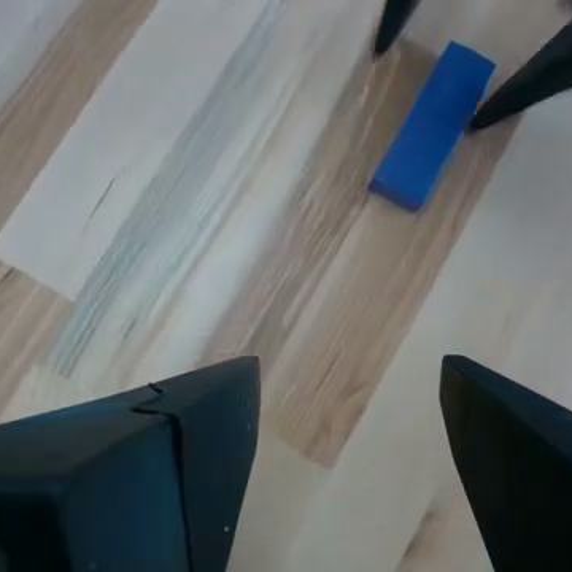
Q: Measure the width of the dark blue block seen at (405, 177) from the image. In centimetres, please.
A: Roughly 2.4 cm.
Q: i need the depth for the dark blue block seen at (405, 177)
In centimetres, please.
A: Looks like 22.7 cm.
